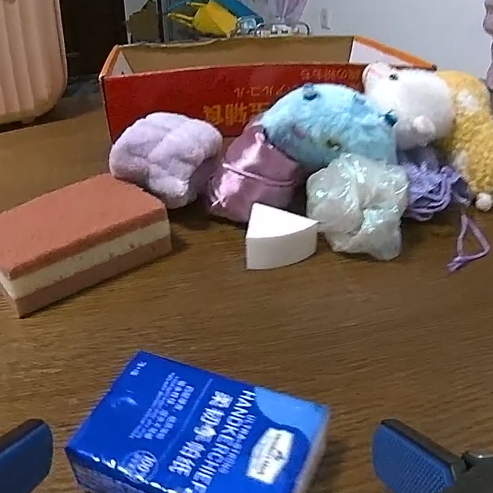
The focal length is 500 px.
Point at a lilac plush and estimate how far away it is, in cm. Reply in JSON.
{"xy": [166, 153], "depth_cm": 29.0}
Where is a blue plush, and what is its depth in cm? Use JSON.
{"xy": [319, 122], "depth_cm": 27.2}
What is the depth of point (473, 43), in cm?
97.8
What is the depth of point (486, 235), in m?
0.299
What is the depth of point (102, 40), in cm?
426.6
